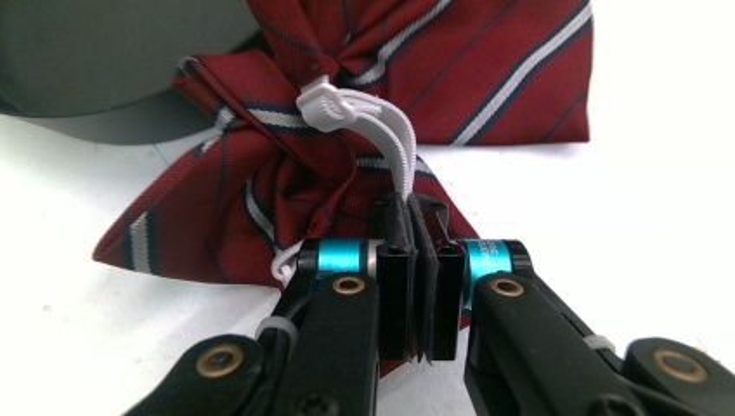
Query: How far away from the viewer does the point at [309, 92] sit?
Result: 90 mm from the camera.
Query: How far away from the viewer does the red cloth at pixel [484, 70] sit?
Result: 121 mm from the camera.
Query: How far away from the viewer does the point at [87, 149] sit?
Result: 131 mm from the camera.
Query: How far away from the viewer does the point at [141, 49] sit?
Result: 132 mm from the camera.
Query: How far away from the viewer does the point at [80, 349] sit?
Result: 123 mm from the camera.
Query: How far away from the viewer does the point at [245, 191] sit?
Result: 111 mm from the camera.
